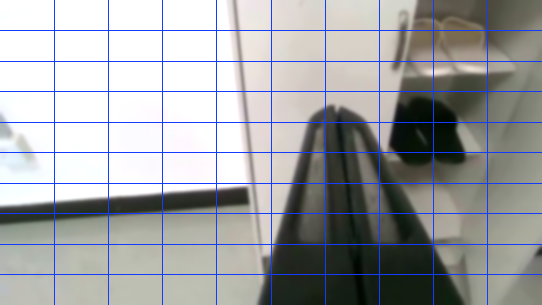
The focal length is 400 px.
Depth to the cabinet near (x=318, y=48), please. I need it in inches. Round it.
20
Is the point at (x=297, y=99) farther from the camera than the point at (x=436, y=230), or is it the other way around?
point at (x=436, y=230)
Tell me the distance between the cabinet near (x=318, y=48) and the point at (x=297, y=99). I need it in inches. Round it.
3
